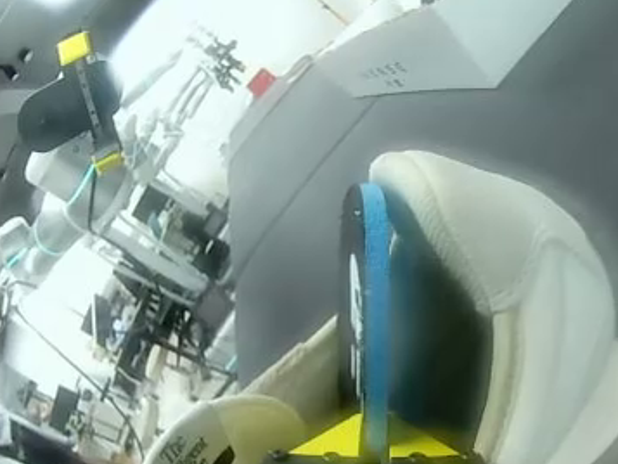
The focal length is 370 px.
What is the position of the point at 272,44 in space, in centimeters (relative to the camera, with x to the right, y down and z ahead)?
(-54.2, -233.6, 413.1)

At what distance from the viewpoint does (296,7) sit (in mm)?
4025

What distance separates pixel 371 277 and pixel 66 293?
188.17 inches

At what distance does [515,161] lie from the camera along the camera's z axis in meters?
0.218

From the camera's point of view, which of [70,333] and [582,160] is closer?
[582,160]

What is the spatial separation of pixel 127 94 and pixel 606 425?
1.652 m

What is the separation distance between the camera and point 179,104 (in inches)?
97.06

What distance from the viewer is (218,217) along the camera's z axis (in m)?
3.505

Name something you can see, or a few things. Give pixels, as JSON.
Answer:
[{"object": "insole", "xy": [360, 284]}]

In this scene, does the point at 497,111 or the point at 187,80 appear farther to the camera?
the point at 187,80

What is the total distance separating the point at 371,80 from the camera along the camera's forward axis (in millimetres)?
500

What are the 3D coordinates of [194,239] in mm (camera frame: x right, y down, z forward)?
(-1154, 51, 3568)

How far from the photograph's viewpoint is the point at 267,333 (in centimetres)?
37.6

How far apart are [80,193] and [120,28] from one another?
453.2cm

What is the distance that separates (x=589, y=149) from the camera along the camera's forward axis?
17.0 centimetres

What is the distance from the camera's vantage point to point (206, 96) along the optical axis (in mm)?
3970

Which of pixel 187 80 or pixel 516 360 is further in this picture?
pixel 187 80

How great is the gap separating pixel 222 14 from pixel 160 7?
0.820m
